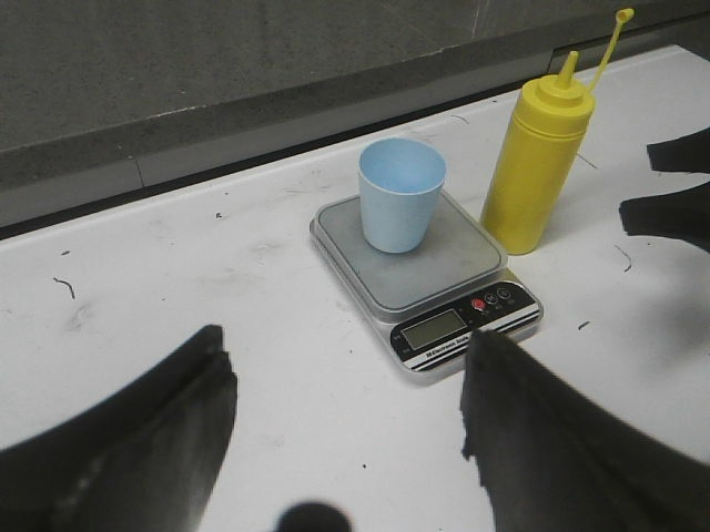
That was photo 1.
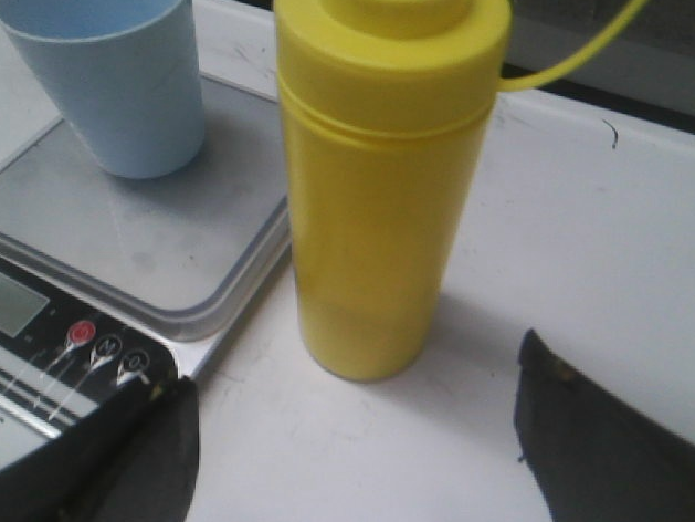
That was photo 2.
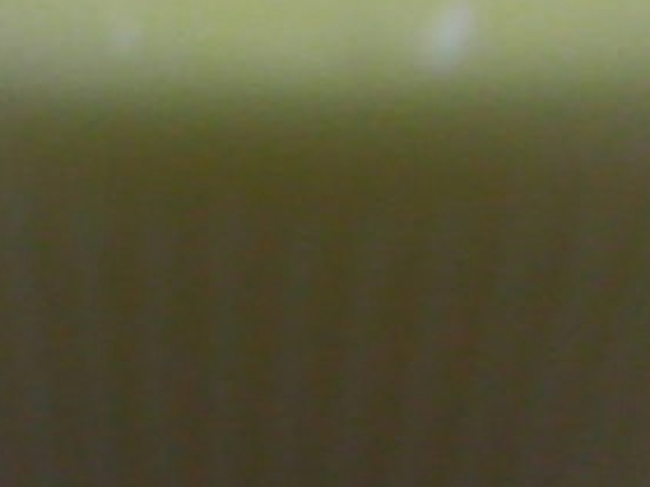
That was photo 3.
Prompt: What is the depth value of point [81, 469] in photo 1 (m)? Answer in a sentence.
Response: The distance from the camera to point [81, 469] in photo 1 is 0.066 m.

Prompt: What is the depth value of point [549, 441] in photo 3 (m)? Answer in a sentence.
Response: The picture puts point [549, 441] in photo 3 at a depth of 0.125 m.

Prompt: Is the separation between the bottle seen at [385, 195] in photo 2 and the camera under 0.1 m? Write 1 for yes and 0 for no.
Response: 0

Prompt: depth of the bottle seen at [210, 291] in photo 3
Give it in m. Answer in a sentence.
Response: The range from the camera to the bottle seen at [210, 291] in photo 3 is 0.132 m.

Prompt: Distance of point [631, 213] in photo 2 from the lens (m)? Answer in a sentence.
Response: The depth of point [631, 213] in photo 2 is 0.323 m.

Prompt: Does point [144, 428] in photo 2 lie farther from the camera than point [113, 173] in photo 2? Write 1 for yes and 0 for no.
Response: 0

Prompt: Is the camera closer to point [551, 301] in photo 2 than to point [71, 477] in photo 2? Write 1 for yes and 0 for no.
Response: 0

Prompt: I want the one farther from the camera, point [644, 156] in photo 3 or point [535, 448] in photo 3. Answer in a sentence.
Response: Ranking point [644, 156] in photo 3 and point [535, 448] in photo 3 by depth, the farther comes out as point [644, 156] in photo 3.

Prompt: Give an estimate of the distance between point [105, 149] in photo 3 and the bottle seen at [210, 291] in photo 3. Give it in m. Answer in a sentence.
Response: Between point [105, 149] in photo 3 and the bottle seen at [210, 291] in photo 3, the distance is 0.025 m.

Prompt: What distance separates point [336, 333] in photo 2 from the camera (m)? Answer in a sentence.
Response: Point [336, 333] in photo 2 appears at a camera distance of 0.226 m.

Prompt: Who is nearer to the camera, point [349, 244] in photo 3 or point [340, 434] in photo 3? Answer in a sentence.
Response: Of point [340, 434] in photo 3 and point [349, 244] in photo 3, the one nearer the lens is point [340, 434] in photo 3.

